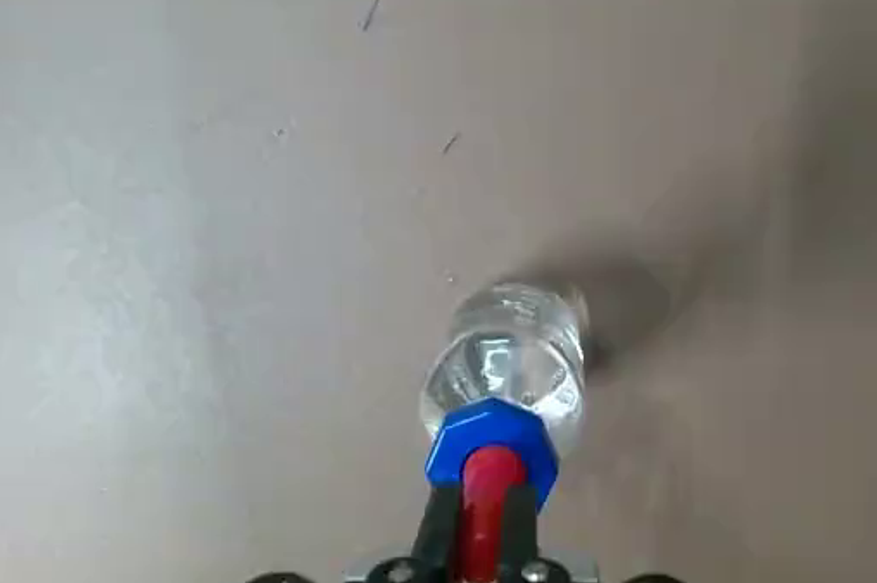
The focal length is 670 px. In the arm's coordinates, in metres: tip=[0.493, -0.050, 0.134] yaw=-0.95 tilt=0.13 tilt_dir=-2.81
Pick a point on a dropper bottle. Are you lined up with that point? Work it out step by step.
Dropper bottle: at (503, 369)
Going straight down, the gripper lands at: (491, 489)
Gap right in the image: about 0.000 m
Gap up in the image: about 0.014 m
Image right, in the arm's axes = (cos(yaw), sin(yaw)) = (cos(-0.95), sin(-0.95)) = (0.582, -0.813)
Image up, in the arm's axes = (-sin(yaw), cos(yaw)) = (0.813, 0.582)
Move = gap right * image right + gap up * image up = 0.000 * (0.582, -0.813) + 0.014 * (0.813, 0.582) = (0.011, 0.008) m
Target = tip + move = (0.493, -0.050) + (0.011, 0.008) = (0.504, -0.042) m
Distance to move = sqrt(0.011^2 + 0.008^2) = 0.014 m
Lined up (within 0.02 m)? 0.014 < 0.02, so yes
